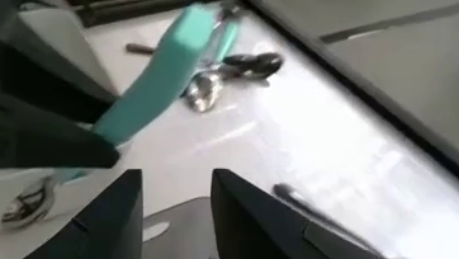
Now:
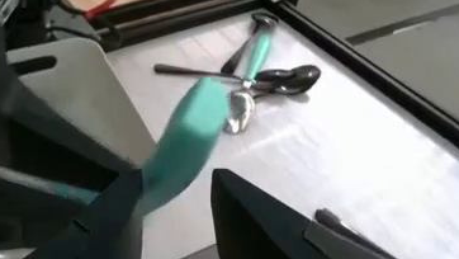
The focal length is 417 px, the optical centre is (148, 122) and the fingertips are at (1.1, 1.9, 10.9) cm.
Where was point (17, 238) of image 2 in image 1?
[10, 156]
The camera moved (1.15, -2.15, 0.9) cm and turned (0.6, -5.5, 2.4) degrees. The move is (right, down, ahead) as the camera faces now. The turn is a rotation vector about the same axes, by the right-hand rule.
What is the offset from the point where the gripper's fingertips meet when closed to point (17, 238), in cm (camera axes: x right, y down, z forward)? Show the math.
Match in image 1: (10, 156)
Lens distortion: small
Corrected for the turn = (10, 156) rotated by (-0.6, 5.5, -2.4) degrees = (55, 164)
Disparity in y = 164 - 238 = -74 px
Pixels from centre = 164 - 122 = 42 px
Depth = (focal length × move down - pixels from centre × move ahead) / disparity = (417 × (-2.15) - 42 × 0.9) / (-74) = (-896.55 - 37.8) / (-74) = -934.35 / (-74) = 12.6 cm
Right of the camera = (x - centre x) × depth / focal length = (17 - 148) × 12.6 / 417 = -4.0 cm
Down from the camera = (y - centre y) × depth / focal length = (238 - 122) × 12.6 / 417 = 3.5 cm
From the fingertips = (right, down, depth) - fingertips = (-4.0, 3.5, 12.6) - (1.1, 1.9, 10.9) = (-5.1, 1.6, 1.7) cm
If I closed now, would that point be between the fingertips? no
